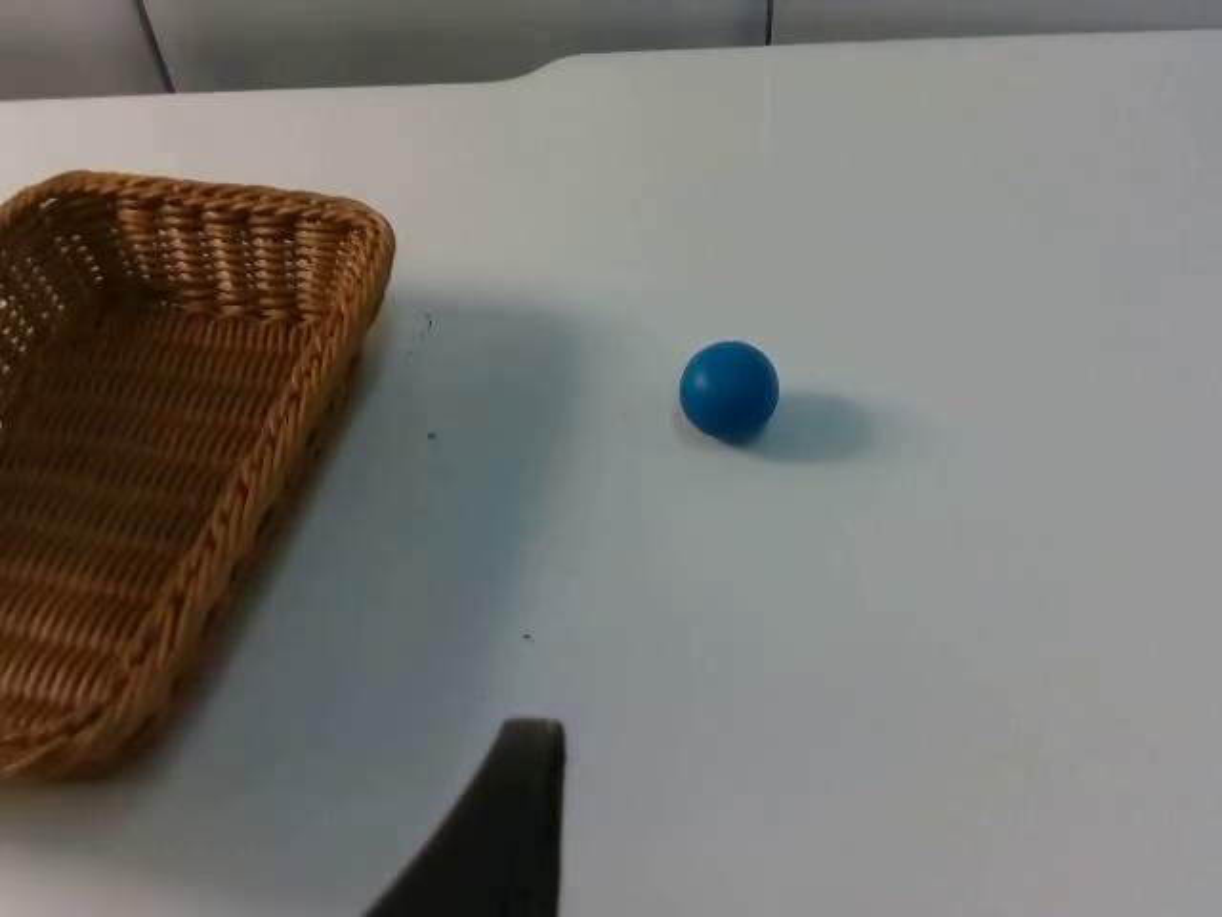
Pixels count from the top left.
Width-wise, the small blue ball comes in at 4.4 cm.
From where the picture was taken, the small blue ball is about 50.7 cm away.
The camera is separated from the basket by 55.7 cm.
